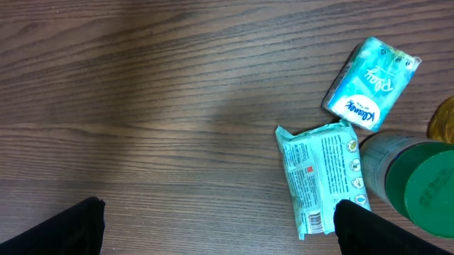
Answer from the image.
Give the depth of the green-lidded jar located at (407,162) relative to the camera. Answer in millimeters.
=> 169
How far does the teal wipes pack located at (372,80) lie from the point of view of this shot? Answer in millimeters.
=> 207
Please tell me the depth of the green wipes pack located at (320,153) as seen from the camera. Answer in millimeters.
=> 220
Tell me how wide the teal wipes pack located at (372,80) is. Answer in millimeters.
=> 54
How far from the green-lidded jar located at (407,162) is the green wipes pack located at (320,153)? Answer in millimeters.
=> 67
